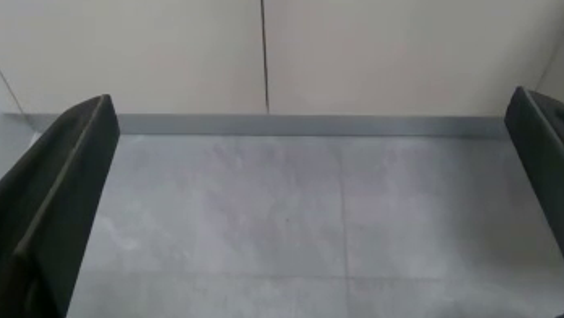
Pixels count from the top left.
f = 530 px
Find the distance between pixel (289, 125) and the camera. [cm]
99.2 centimeters

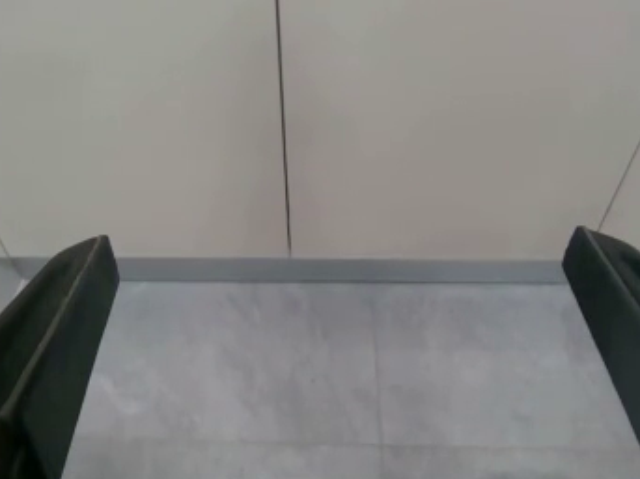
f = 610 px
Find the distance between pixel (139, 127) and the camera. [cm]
71.0 centimeters

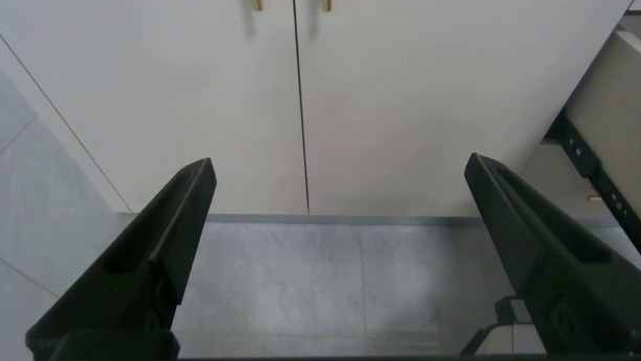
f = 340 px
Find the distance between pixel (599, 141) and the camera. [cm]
49.6 centimeters

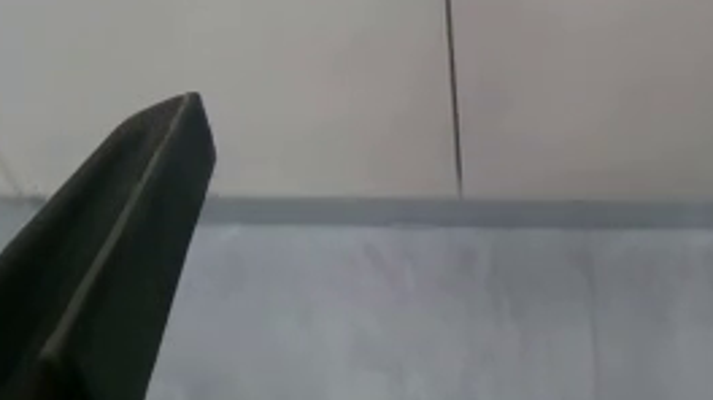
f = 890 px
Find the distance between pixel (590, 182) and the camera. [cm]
77.2 centimeters

